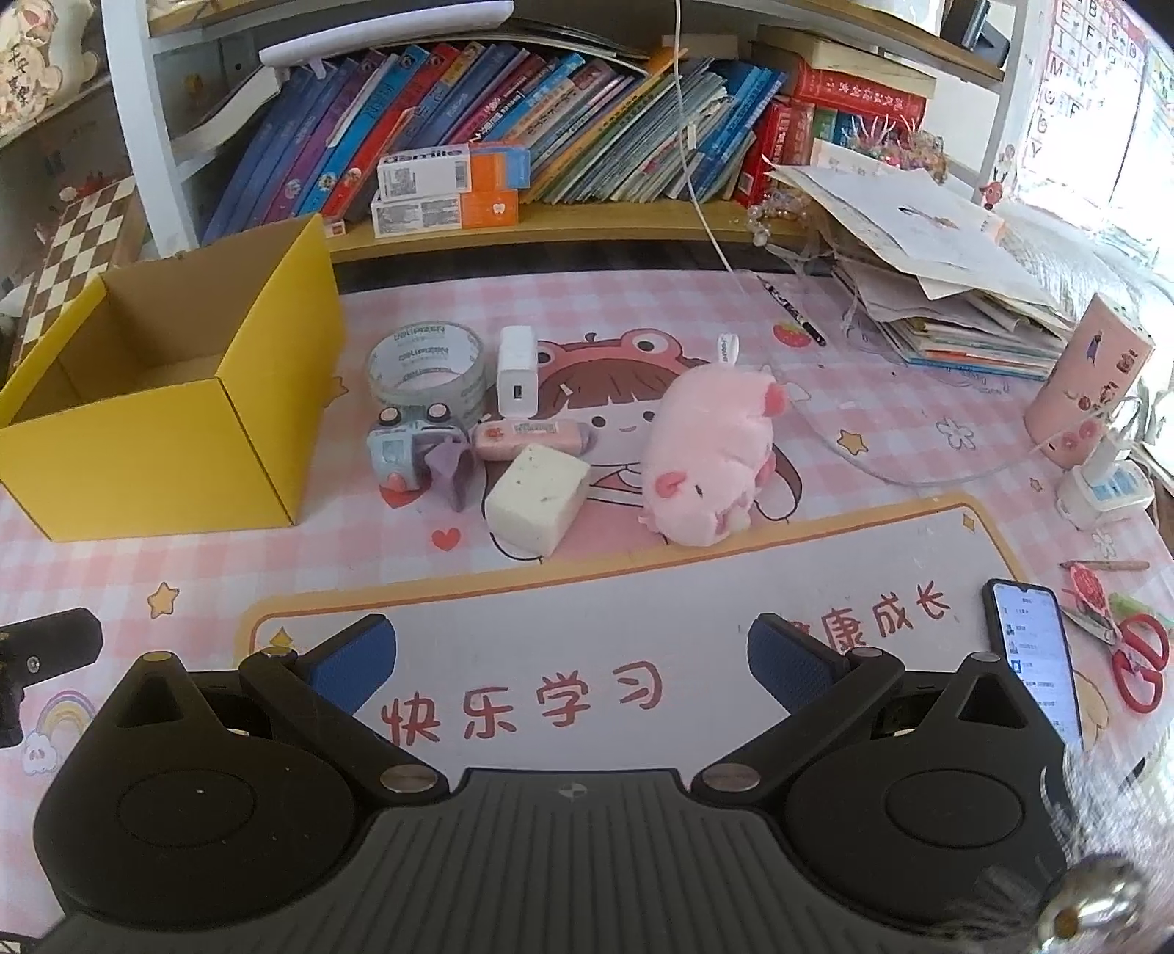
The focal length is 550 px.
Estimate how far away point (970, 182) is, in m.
0.489
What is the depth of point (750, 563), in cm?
30.8
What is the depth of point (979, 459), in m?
0.377
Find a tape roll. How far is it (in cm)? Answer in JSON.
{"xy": [430, 362], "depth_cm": 40.6}
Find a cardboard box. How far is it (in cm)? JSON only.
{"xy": [169, 402], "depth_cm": 22.5}
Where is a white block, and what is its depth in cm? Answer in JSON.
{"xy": [540, 494], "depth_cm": 29.8}
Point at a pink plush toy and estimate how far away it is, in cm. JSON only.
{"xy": [706, 465], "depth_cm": 28.5}
